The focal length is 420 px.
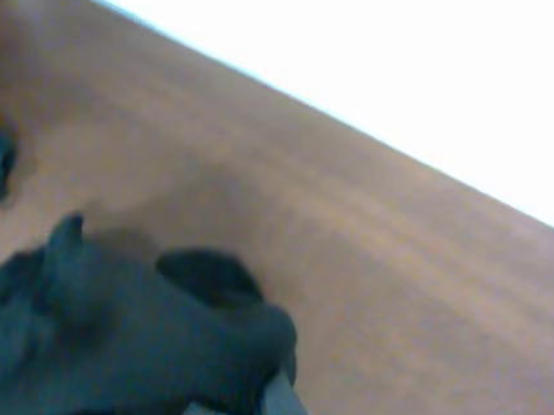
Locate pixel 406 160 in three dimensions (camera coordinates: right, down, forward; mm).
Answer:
(148, -55, 502)

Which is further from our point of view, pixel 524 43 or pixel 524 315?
pixel 524 315

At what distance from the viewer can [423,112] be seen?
0.461 m

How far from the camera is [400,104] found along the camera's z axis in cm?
47.3

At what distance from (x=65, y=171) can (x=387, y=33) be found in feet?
1.283

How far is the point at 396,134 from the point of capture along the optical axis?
50.5 centimetres

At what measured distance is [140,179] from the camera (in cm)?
48.6

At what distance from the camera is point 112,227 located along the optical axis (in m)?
0.451

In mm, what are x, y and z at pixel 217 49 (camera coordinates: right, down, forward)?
(-86, -223, 595)

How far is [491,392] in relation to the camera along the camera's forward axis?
0.367 meters

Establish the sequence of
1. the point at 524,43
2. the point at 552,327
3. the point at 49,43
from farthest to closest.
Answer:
the point at 49,43 → the point at 552,327 → the point at 524,43

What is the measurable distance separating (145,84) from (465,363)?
0.503 metres

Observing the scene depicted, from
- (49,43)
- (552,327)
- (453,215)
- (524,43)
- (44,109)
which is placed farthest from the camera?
(49,43)

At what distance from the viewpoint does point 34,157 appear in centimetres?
50.5

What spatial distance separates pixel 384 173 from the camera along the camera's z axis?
0.491 meters

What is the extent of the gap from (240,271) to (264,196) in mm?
98

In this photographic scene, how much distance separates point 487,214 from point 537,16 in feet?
0.652

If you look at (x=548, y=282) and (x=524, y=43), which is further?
(x=548, y=282)

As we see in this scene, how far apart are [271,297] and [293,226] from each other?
84 mm

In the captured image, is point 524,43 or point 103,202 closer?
point 524,43

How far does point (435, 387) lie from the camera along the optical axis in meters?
0.368

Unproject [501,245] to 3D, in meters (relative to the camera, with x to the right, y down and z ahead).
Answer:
(0.225, 0.039, 0.442)

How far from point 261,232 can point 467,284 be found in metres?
0.208
